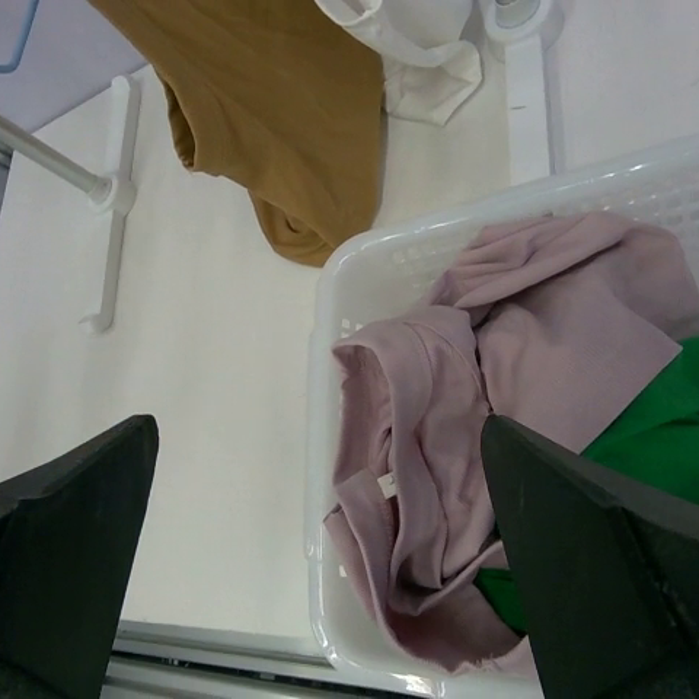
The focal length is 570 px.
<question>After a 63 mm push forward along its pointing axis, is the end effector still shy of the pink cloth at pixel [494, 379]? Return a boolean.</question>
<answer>true</answer>
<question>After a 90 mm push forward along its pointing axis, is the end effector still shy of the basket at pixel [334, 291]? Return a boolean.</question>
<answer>true</answer>
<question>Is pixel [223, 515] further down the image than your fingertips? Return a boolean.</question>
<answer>true</answer>
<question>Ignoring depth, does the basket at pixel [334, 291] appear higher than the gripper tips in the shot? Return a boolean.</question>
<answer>true</answer>
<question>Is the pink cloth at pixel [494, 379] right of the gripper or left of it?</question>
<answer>right</answer>
